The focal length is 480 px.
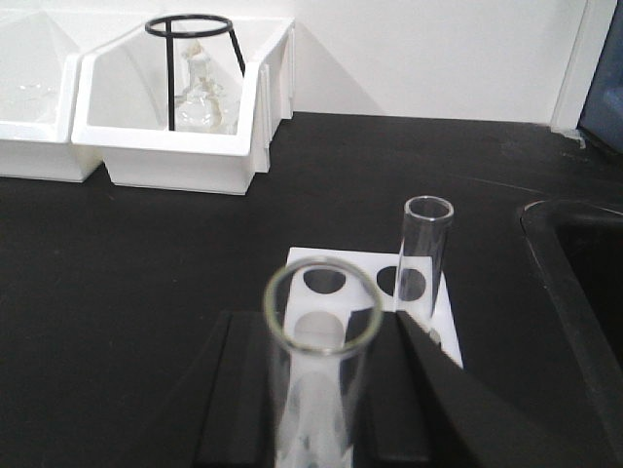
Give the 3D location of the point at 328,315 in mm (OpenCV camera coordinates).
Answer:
(5, 26, 131)

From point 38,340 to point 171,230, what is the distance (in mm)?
129

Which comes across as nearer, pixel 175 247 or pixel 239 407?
pixel 239 407

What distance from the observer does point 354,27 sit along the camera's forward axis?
55.5 centimetres

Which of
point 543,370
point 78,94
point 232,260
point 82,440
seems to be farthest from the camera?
point 78,94

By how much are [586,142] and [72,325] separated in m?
0.526

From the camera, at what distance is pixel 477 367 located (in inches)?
11.33

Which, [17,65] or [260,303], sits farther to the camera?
[17,65]

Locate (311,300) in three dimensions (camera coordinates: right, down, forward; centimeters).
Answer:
(0.0, 2.1, 12.2)

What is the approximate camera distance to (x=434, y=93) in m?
0.583

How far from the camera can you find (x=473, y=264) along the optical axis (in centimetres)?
36.7

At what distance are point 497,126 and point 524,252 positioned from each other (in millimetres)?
244

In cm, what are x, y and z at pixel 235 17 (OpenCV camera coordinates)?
(-8.7, -23.4, 56.6)

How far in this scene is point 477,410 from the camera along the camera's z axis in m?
0.074

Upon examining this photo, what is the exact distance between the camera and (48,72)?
23.18 inches

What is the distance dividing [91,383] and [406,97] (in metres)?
0.462

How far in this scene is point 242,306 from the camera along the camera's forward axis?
32.7 cm

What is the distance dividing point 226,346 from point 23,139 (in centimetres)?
40.6

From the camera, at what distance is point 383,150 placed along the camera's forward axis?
1.715 ft

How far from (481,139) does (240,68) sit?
0.899 ft

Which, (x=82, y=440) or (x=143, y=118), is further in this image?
(x=143, y=118)

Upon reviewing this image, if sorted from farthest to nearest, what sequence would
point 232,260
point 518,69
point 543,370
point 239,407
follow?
point 518,69 → point 232,260 → point 543,370 → point 239,407

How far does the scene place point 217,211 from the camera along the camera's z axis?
0.423m
